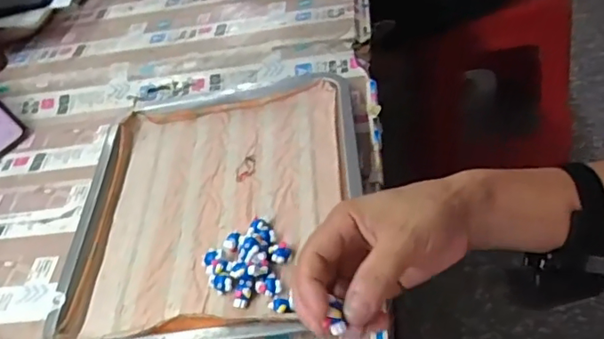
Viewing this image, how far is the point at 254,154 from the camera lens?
22.71 inches

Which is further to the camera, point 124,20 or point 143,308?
point 124,20

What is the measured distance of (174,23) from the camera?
73.5 cm

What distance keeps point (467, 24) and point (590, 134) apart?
0.519m

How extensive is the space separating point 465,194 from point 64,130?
49.9 centimetres

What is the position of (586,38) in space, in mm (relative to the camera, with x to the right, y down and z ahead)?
(800, -366, 1555)

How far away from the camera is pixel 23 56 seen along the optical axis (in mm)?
753

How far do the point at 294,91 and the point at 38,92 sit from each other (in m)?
0.322

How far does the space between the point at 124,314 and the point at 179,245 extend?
0.074 meters

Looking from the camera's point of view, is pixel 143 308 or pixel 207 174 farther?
pixel 207 174

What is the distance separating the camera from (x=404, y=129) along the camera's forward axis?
4.658 ft

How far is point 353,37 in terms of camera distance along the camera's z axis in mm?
643

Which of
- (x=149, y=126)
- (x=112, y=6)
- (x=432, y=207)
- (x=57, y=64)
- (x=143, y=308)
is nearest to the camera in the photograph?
(x=432, y=207)

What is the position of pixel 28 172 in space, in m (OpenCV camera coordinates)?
(-0.293, 0.004, 0.626)

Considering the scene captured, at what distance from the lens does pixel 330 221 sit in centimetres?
34.9

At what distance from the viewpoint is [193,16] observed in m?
0.746

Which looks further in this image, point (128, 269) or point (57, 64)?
point (57, 64)

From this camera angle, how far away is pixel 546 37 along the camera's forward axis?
1.098 metres

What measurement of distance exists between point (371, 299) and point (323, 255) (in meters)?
0.041

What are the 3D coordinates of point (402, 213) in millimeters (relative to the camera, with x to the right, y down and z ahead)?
(61, 27, 337)

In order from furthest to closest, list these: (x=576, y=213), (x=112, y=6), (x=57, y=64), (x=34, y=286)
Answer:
1. (x=112, y=6)
2. (x=57, y=64)
3. (x=34, y=286)
4. (x=576, y=213)

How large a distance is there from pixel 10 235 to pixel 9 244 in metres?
0.013

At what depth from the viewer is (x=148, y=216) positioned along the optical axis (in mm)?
548
